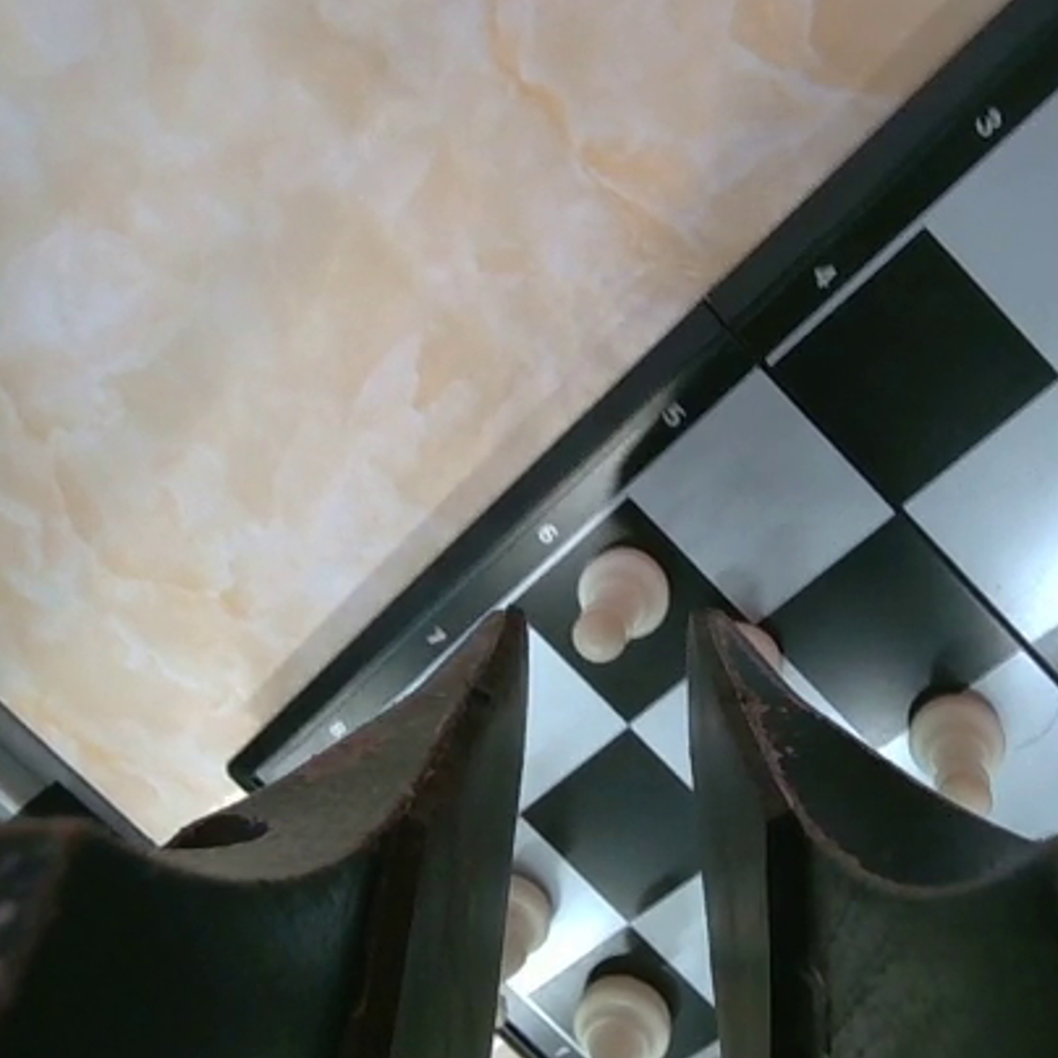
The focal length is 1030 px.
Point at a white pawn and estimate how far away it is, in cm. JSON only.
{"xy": [624, 585], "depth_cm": 18.0}
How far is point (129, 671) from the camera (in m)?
0.232
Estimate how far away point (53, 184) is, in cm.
20.0
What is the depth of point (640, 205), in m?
0.178
